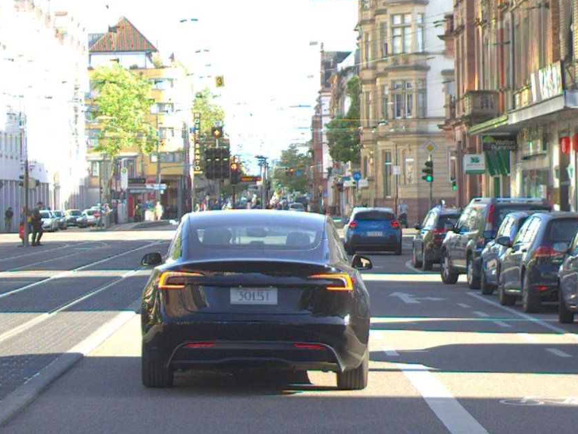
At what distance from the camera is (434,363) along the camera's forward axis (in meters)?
21.8

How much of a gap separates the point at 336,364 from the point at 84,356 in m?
4.21

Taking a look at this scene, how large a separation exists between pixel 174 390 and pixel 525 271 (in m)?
18.7

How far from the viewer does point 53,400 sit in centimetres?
1730

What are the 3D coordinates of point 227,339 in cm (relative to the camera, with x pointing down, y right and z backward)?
(93, -47, -1780)

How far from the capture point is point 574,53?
6514 cm

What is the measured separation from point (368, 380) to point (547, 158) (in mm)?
53804

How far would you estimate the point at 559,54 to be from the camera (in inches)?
2691

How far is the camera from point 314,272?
17966mm

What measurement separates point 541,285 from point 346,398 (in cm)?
1677

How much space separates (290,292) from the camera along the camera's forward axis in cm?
1784

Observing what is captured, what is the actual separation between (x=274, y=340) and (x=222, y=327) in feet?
1.32

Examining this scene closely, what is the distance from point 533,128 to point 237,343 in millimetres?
54439

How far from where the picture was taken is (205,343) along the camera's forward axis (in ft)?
58.4

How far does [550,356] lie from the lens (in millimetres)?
23387

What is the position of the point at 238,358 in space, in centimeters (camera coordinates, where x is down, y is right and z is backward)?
(107, -38, -1778)

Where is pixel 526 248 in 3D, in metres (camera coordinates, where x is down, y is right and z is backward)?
(0.48, 3.65, -36.05)

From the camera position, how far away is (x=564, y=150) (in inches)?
2617
